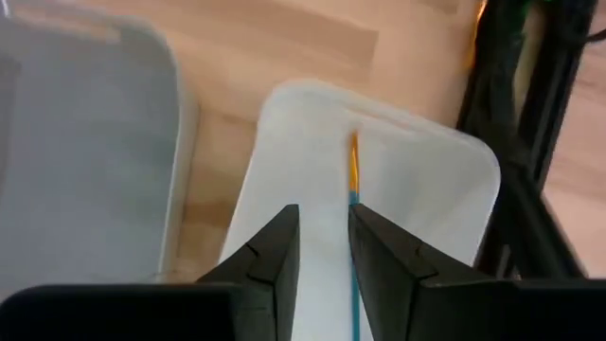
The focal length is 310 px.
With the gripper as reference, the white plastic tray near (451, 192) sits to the right.
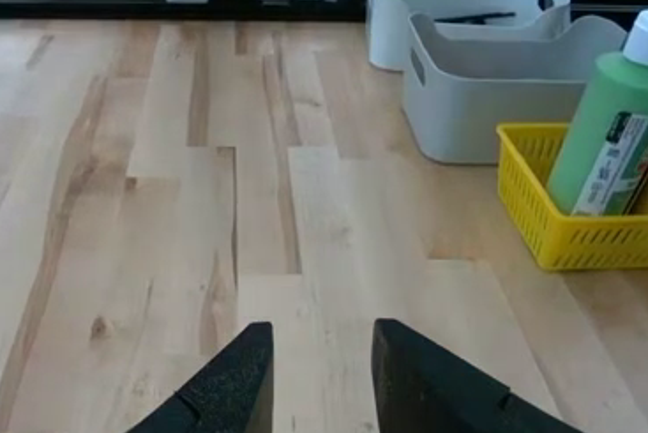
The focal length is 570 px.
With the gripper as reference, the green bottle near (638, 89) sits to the right.
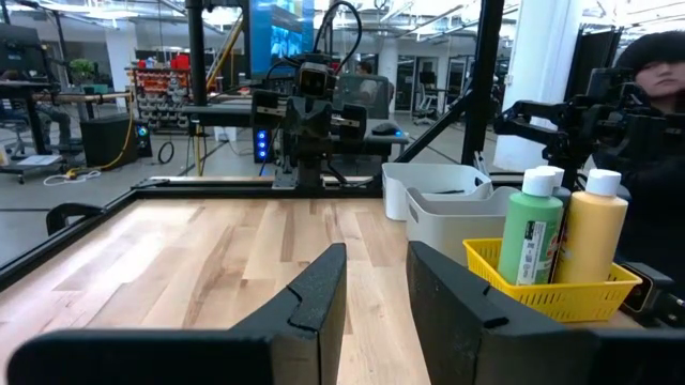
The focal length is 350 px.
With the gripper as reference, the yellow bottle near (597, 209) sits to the right.
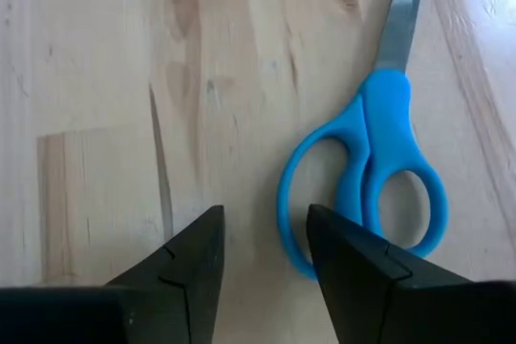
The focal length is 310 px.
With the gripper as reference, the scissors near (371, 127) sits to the right.
